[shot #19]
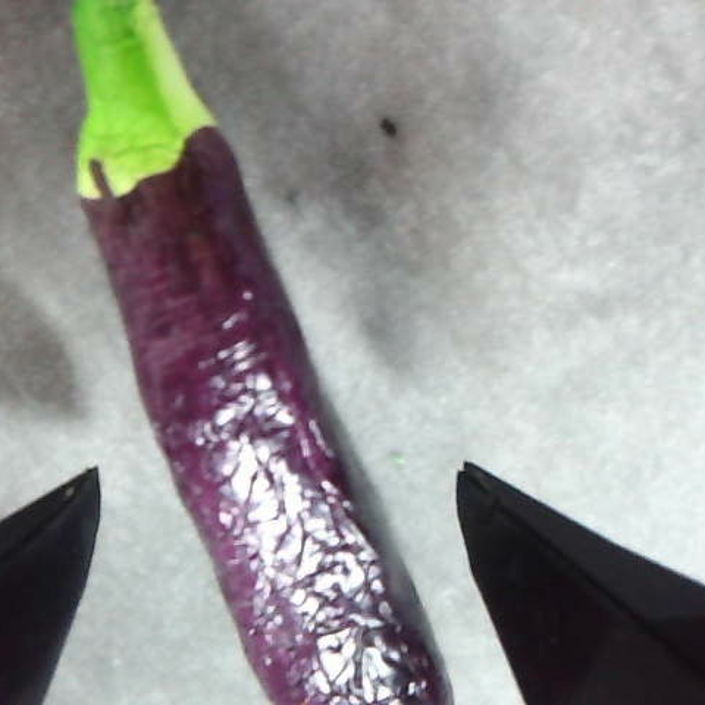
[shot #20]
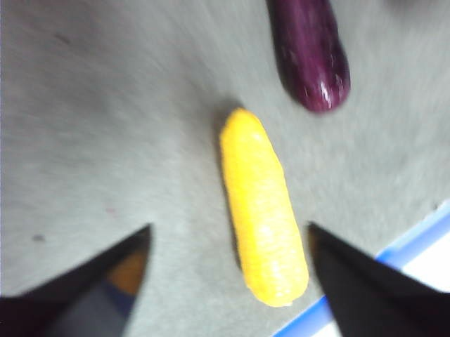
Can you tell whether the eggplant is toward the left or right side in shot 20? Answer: Right.
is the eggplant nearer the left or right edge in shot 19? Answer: Left.
